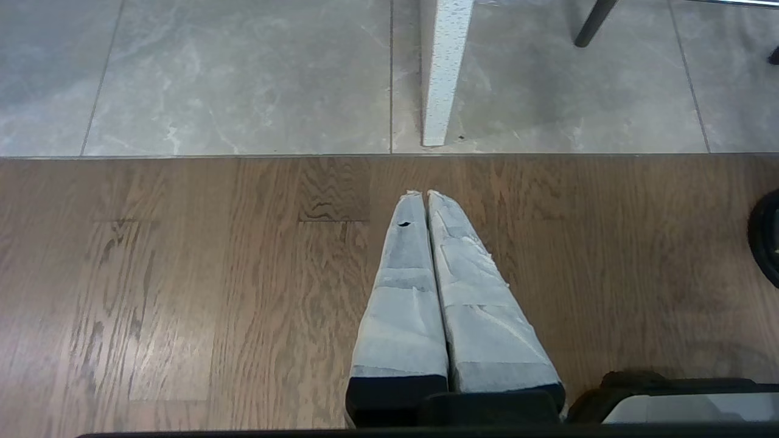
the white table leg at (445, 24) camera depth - 19 in
